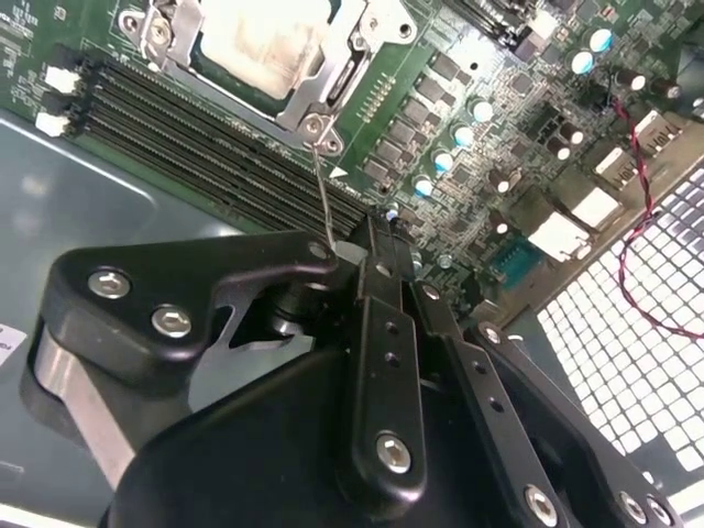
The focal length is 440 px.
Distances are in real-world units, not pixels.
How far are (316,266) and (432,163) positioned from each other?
117 millimetres

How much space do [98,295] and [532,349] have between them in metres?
0.179

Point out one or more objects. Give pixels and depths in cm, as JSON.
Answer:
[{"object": "thin lever", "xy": [321, 187], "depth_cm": 20.5}, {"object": "cover", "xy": [311, 100], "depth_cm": 18.1}, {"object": "seated cpu", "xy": [265, 39], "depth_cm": 16.8}]

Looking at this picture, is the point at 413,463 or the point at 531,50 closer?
the point at 413,463

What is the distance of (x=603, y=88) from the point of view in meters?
0.172

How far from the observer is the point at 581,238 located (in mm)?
188

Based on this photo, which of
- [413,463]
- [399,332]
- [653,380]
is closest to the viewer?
[413,463]

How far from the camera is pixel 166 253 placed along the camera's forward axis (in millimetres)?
83

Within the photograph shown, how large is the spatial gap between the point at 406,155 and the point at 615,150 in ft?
0.288

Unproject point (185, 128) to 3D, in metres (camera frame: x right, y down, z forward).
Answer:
(-0.073, -0.060, 0.193)

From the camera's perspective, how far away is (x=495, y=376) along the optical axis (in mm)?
93

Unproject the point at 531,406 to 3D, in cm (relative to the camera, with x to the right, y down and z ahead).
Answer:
(4.2, 3.3, 10.0)

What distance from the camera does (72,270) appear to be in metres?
0.068

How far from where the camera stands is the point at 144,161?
7.94 inches

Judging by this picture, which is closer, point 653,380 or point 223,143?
point 653,380

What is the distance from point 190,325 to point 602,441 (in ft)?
0.282

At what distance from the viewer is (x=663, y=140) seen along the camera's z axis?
0.178 meters

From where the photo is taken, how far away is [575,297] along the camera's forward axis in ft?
0.614
